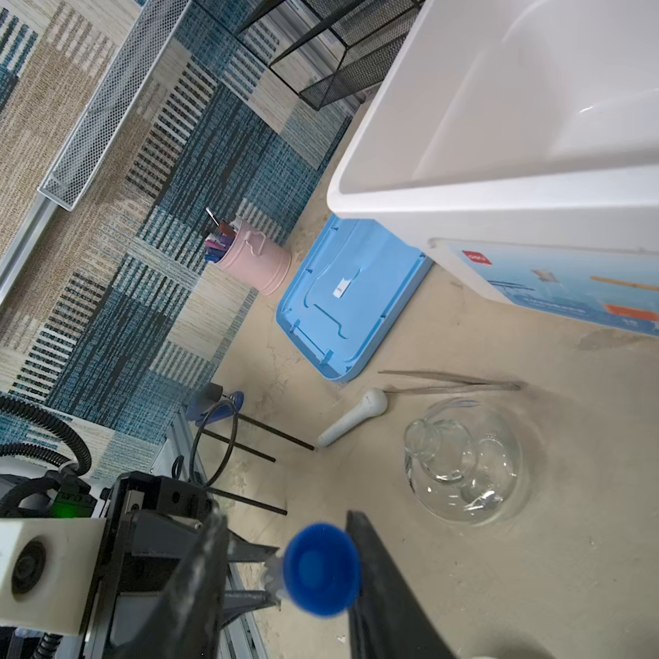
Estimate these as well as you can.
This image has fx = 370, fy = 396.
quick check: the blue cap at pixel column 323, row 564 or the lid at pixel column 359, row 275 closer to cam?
The blue cap, it seems.
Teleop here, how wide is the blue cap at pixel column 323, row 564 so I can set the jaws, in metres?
About 0.016 m.
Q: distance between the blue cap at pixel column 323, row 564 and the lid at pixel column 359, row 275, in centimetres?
Close to 43.9 cm.
